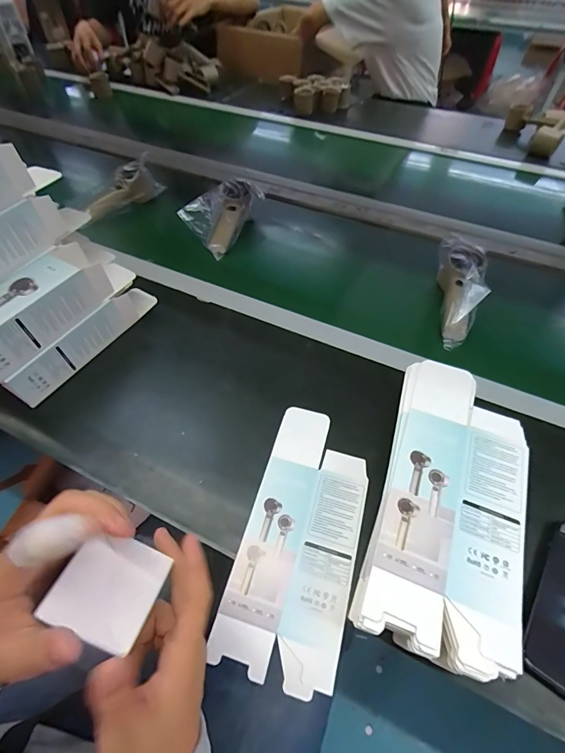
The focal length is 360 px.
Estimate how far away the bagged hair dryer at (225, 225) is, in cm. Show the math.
Edges: (199, 239), (259, 188)
True span ≈ 14.6 cm
Apparent span = √((259 - 199)² + (239 - 188)²) = 79 px
Depth = focal length × true span / apparent span = 360 × 14.6 / 79 = 66.5 cm
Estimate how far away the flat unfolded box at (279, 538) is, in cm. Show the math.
Edges: (330, 420), (247, 671)
True span ≈ 27.8 cm
Apparent span = √((330 - 247)² + (671 - 420)²) = 264 px
Depth = focal length × true span / apparent span = 360 × 27.8 / 264 = 37.9 cm
